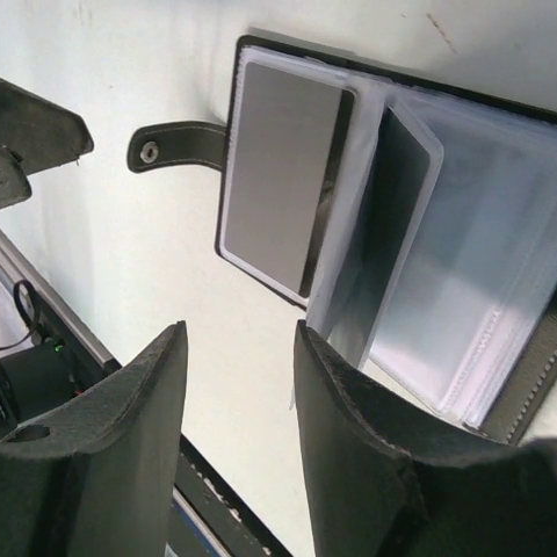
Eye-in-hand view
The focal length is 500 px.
the silvery-grey credit card at pixel (282, 174) left-right offset: right by 1.8 centimeters
the silvery-grey credit card at pixel (282, 174) depth: 20.7 centimeters
